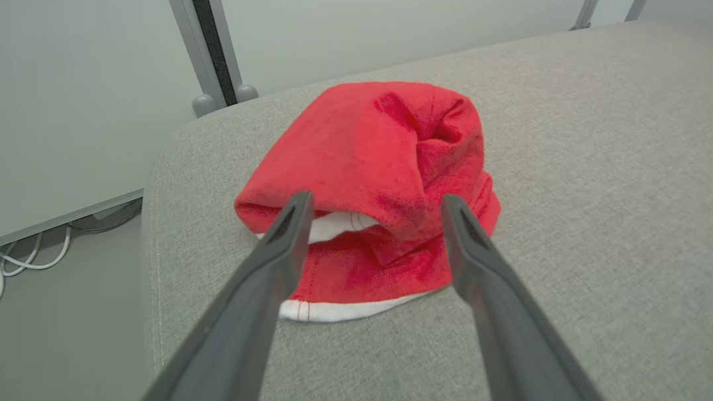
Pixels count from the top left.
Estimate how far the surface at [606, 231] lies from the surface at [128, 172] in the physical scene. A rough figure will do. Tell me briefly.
0.75m
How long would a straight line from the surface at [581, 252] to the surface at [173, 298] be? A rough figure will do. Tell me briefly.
Around 0.27m.
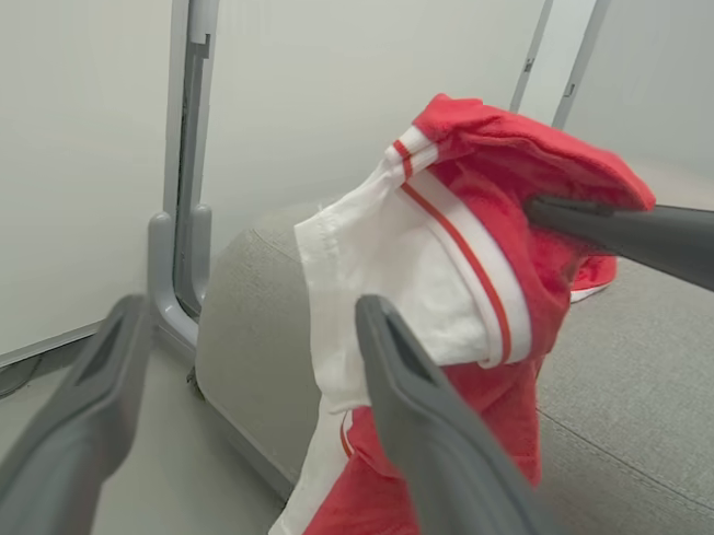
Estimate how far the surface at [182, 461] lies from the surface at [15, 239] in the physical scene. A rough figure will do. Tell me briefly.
0.36m
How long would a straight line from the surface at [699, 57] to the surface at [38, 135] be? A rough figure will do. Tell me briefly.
Around 1.35m.
